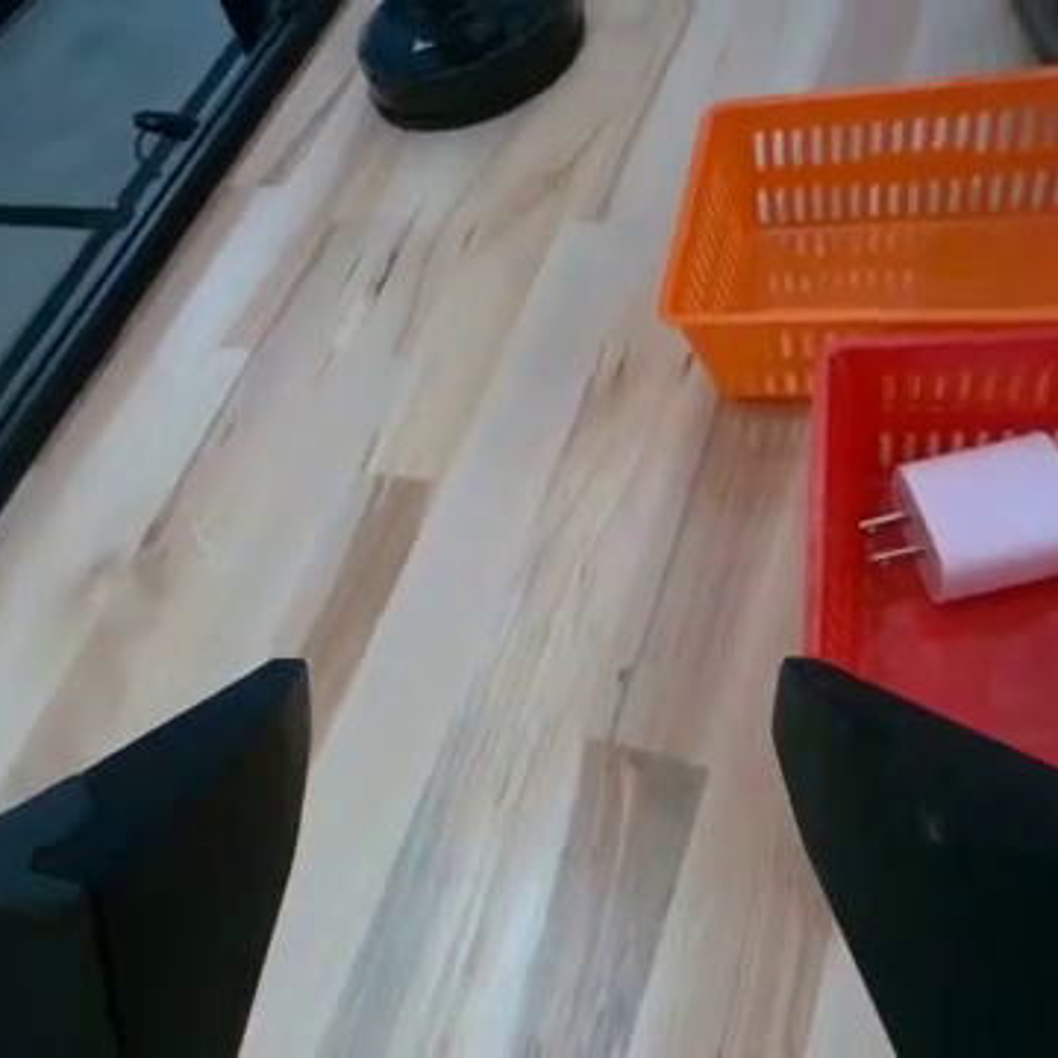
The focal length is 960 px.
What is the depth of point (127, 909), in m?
0.063
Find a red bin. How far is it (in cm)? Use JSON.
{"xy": [1044, 630], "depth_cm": 28.8}
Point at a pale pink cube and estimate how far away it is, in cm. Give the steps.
Location: (991, 512)
Edge pixels: (979, 444), (1012, 585)
Size in the image = √((1012 - 979)² + (585 - 444)²) = 145 px
Real size ≈ 4.4 cm
Distance = focal length × real size / size in the image = 960 × 4.4 / 145 = 29.1 cm
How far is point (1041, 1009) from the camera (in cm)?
6.5
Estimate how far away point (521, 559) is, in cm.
36.2
